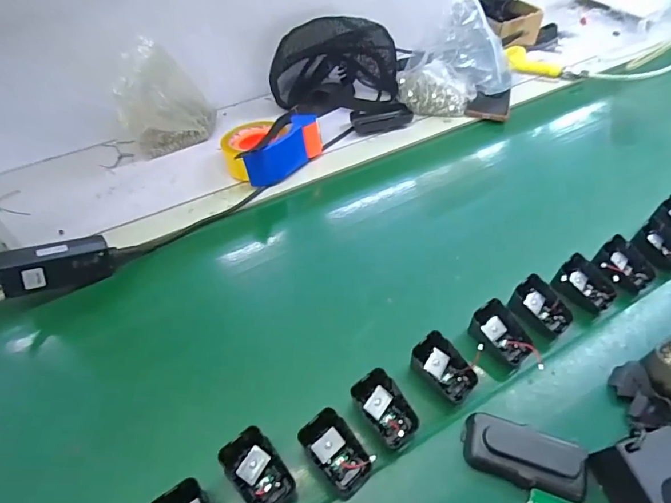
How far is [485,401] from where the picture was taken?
44.2 cm

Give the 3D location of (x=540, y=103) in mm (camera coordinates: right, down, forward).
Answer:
(400, -289, 825)

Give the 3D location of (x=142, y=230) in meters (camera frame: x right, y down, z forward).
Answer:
(-0.269, -0.029, 0.590)

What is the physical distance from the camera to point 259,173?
63.5 centimetres

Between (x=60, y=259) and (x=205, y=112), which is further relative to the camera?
(x=205, y=112)

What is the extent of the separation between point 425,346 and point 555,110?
0.63 m

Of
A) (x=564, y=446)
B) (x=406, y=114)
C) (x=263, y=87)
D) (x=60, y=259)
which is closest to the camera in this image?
(x=564, y=446)

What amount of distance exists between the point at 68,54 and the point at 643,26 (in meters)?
1.18

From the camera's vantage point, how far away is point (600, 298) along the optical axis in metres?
0.52

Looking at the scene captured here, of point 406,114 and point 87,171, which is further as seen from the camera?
point 406,114

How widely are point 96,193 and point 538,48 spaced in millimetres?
944

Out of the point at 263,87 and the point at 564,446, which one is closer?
the point at 564,446

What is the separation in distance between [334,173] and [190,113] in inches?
10.59

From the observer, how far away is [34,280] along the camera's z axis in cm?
50.4

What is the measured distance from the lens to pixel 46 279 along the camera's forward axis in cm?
51.3

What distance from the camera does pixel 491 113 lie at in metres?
0.79

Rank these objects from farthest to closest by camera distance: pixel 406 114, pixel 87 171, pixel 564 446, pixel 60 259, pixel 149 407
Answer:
1. pixel 406 114
2. pixel 87 171
3. pixel 149 407
4. pixel 60 259
5. pixel 564 446

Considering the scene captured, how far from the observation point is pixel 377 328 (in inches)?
20.24

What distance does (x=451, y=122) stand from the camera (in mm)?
785

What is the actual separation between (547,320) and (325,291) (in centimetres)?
36.0

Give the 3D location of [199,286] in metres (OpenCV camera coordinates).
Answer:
(-0.207, 0.054, 0.644)

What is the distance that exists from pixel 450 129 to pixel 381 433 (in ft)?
1.89

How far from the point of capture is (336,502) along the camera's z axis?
1.256ft
